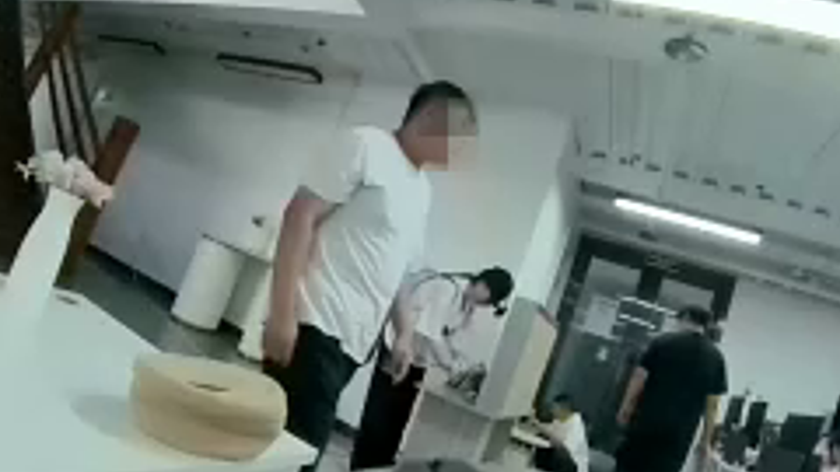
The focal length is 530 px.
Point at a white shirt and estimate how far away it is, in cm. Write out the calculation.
Pixel: (369, 239)
Edge pixels: (356, 358), (371, 128)
Span in the image = √((371 − 356)² + (358 − 128)²) = 230 px
Real span ≈ 68.2 cm
Distance from the camera = focal length × real span / span in the image = 530 × 68.2 / 230 = 157.2 cm
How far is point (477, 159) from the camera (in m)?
3.871
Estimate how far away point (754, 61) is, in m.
2.274
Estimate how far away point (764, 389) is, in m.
4.187
